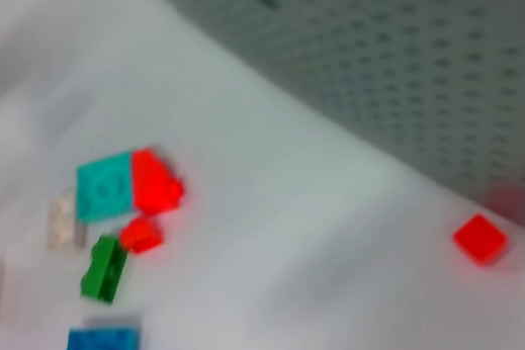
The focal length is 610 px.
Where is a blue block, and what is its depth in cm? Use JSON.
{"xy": [96, 346], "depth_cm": 27.9}
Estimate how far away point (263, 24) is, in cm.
26.3
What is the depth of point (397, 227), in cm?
27.7
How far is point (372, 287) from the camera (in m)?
0.27
